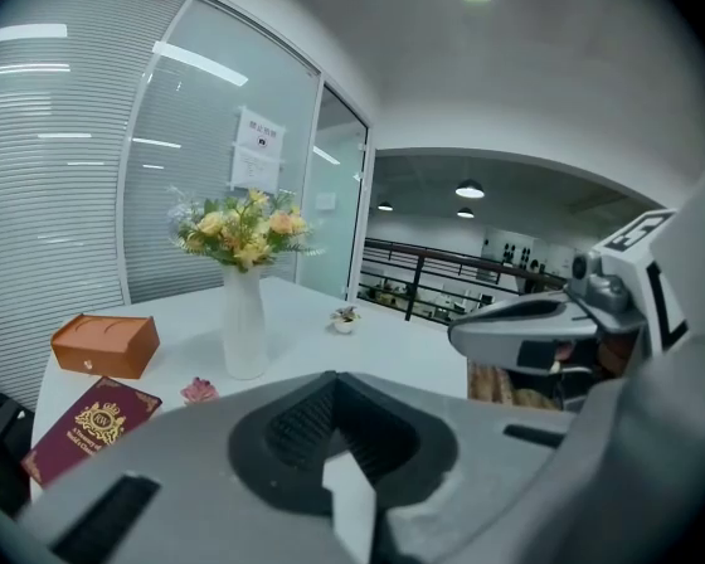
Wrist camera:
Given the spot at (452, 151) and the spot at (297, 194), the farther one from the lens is the spot at (452, 151).
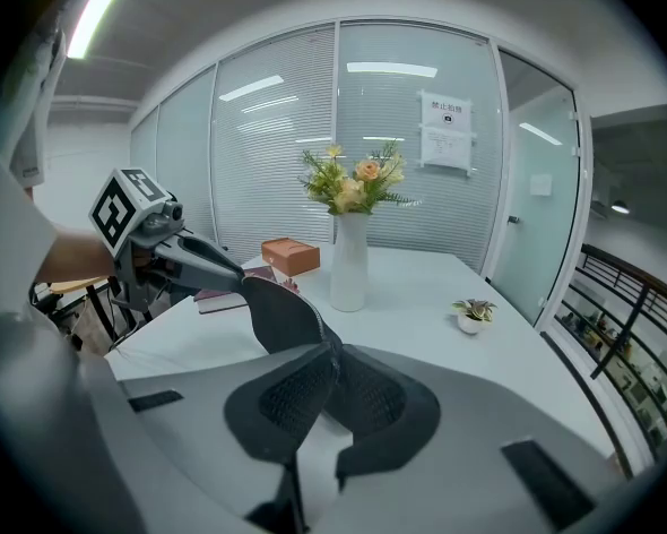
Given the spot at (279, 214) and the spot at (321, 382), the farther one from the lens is the spot at (279, 214).
